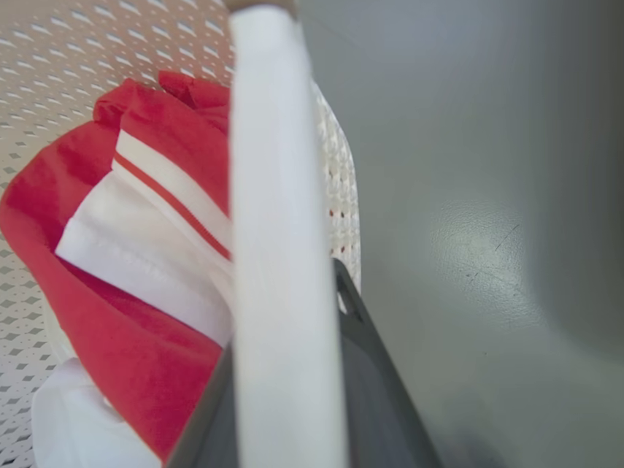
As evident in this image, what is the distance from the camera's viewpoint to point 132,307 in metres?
0.151

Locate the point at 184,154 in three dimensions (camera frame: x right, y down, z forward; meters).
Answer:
(-0.059, -0.036, 0.161)

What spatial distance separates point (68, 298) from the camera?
144 mm

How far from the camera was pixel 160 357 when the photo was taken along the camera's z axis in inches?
5.26

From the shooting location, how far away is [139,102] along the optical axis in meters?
0.172

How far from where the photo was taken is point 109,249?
0.508 ft

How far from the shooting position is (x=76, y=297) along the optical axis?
14.3 cm

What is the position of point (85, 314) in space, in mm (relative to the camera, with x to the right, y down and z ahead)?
(-94, 34, 141)

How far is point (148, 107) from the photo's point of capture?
6.74 inches

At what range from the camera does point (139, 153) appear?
158 mm

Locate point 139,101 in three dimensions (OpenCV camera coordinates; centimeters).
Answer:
(-8.6, -6.6, 17.2)

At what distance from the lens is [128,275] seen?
153 millimetres
